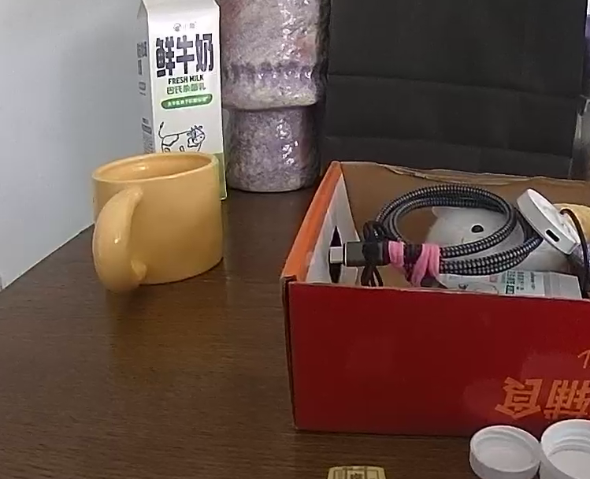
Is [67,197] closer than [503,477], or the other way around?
[503,477]

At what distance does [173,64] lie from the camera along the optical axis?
554mm

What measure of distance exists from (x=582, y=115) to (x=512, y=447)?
17.88 inches

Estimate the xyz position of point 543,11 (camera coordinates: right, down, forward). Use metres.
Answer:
(0.231, -0.237, 0.518)

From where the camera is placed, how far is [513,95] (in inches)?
21.68

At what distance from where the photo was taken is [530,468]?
0.661 feet

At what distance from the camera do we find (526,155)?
564mm

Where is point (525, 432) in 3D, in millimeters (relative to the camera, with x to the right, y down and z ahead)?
(95, 79, 221)

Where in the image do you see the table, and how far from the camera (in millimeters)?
[87, 428], 258 millimeters

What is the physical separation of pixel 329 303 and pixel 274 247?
0.846 ft

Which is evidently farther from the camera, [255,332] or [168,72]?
[168,72]

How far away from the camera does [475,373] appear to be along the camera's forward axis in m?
0.22

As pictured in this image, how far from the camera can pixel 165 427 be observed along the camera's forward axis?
257mm

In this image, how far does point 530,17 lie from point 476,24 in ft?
0.18

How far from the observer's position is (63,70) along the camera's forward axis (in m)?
0.76

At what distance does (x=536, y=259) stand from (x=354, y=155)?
329mm

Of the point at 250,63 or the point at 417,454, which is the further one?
the point at 250,63

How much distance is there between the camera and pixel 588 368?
213 millimetres
